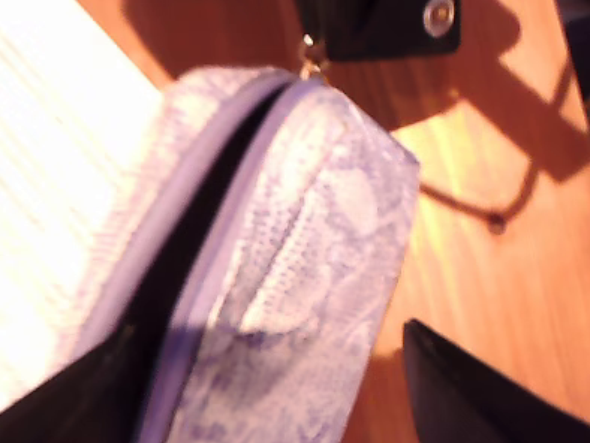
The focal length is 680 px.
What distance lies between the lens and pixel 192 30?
229 millimetres

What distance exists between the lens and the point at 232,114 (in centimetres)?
13.3

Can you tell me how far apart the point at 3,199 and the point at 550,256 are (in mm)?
181

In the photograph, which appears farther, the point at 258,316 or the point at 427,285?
the point at 427,285

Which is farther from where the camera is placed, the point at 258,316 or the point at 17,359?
the point at 17,359

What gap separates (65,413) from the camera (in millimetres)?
95

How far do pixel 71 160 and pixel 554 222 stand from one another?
6.27 inches

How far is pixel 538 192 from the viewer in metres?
0.219

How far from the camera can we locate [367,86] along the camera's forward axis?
22.4 centimetres

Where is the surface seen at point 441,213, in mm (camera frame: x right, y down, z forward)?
(46, -3, 220)

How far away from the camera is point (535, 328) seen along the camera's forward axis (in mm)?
216

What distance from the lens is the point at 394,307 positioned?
0.719 feet

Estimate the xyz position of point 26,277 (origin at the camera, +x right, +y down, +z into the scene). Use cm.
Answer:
(-9.1, 1.9, 22.6)

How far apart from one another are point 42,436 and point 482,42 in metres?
0.185

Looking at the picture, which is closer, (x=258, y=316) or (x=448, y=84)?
(x=258, y=316)

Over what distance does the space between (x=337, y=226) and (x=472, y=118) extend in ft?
0.327

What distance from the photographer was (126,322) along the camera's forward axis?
0.122 m

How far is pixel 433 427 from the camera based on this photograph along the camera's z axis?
0.117 meters

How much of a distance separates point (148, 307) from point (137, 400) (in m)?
0.018

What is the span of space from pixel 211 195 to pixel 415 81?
0.391 feet

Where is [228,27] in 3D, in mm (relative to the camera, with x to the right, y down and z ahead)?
(-23, -66, 228)
